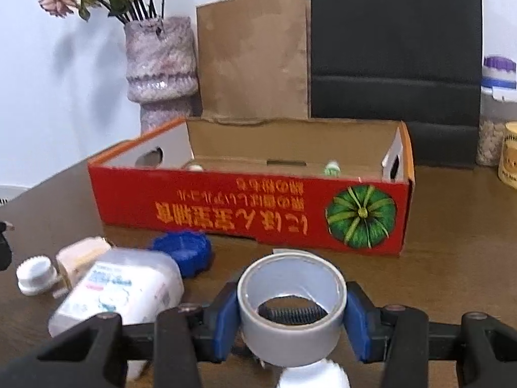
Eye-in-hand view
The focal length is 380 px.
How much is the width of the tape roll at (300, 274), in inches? 1.4 inches
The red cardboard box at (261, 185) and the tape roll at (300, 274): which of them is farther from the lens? The red cardboard box
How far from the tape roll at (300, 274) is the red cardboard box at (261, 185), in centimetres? 17.9 centimetres
